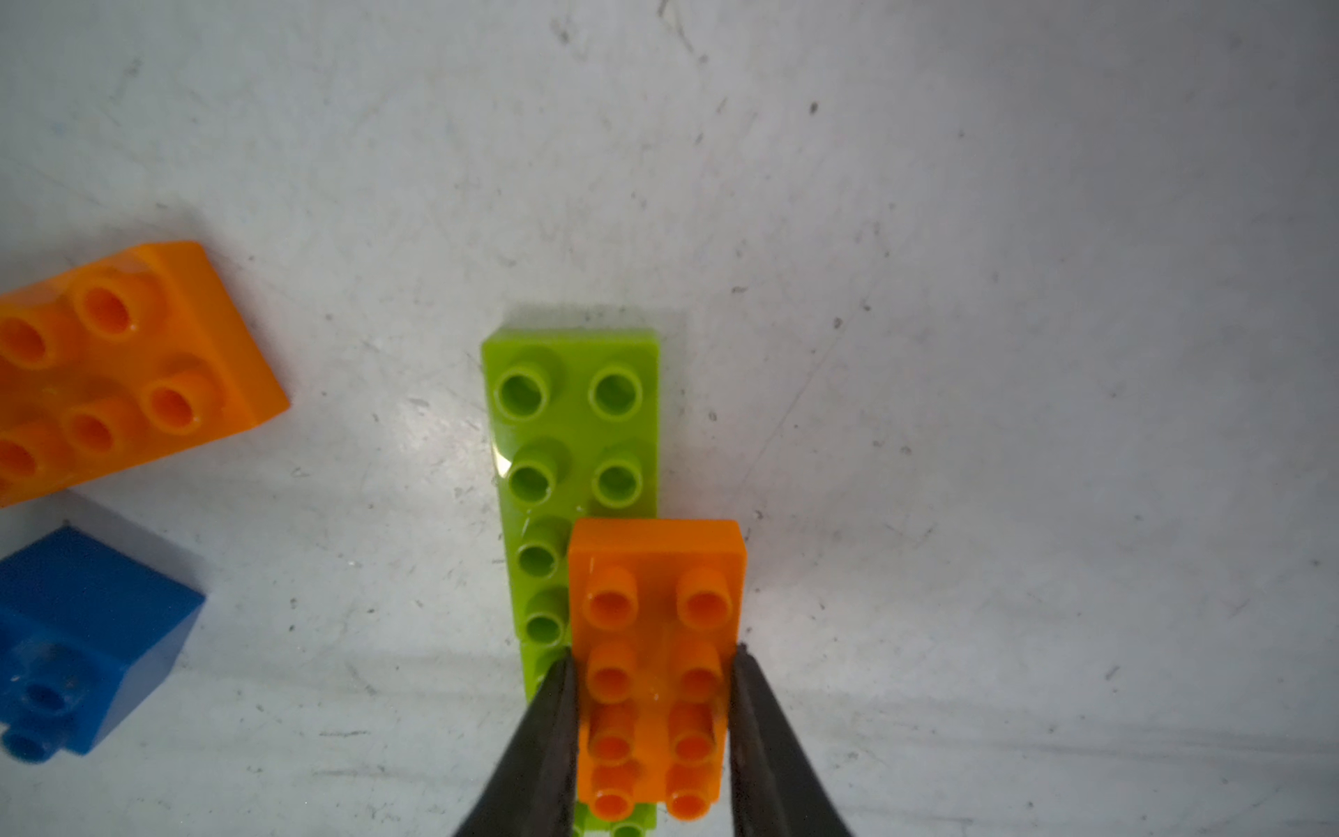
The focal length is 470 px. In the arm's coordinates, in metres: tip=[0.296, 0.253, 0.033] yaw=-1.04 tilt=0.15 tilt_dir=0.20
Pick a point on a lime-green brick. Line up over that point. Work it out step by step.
Lime-green brick: at (574, 385)
Going straight down, the gripper lands at: (660, 686)
Error right in the picture ≈ -0.016 m
Error up in the picture ≈ 0.057 m
Picture right, in the arm's axes = (cos(yaw), sin(yaw)) = (cos(-1.04), sin(-1.04)) = (0.506, -0.862)
Picture up, in the arm's axes = (-sin(yaw), cos(yaw)) = (0.862, 0.506)
Move = error right × picture right + error up × picture up = -0.016 × (0.506, -0.862) + 0.057 × (0.862, 0.506) = (0.041, 0.043) m
Target = tip + move = (0.296, 0.253) + (0.041, 0.043) = (0.337, 0.296) m
Length of the move = √(0.041² + 0.043²) = 0.059 m
Lined up before moving (within 0.02 m)? 0.059 ≥ 0.02, so no
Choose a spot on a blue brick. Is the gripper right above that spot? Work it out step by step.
Blue brick: at (118, 629)
Going straight down, the gripper lands at: (660, 686)
Error right in the picture ≈ -0.112 m
Error up in the picture ≈ 0.008 m
Picture right, in the arm's axes = (cos(yaw), sin(yaw)) = (cos(-1.04), sin(-1.04)) = (0.506, -0.862)
Picture up, in the arm's axes = (-sin(yaw), cos(yaw)) = (0.862, 0.506)
Move = error right × picture right + error up × picture up = -0.112 × (0.506, -0.862) + 0.008 × (0.862, 0.506) = (-0.050, 0.101) m
Target = tip + move = (0.296, 0.253) + (-0.050, 0.101) = (0.246, 0.354) m
Length of the move = √((-0.050)² + 0.101²) = 0.113 m
Lined up (within 0.02 m)? 0.113 ≥ 0.02, so no
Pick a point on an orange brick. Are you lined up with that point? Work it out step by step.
Orange brick: at (137, 373)
Going straight down, the gripper lands at: (660, 686)
Error right in the picture ≈ -0.093 m
Error up in the picture ≈ 0.058 m
Picture right, in the arm's axes = (cos(yaw), sin(yaw)) = (cos(-1.04), sin(-1.04)) = (0.506, -0.862)
Picture up, in the arm's axes = (-sin(yaw), cos(yaw)) = (0.862, 0.506)
Move = error right × picture right + error up × picture up = -0.093 × (0.506, -0.862) + 0.058 × (0.862, 0.506) = (0.003, 0.110) m
Target = tip + move = (0.296, 0.253) + (0.003, 0.110) = (0.299, 0.363) m
Length of the move = √(0.003² + 0.110²) = 0.110 m
Lined up (within 0.02 m)? 0.110 ≥ 0.02, so no
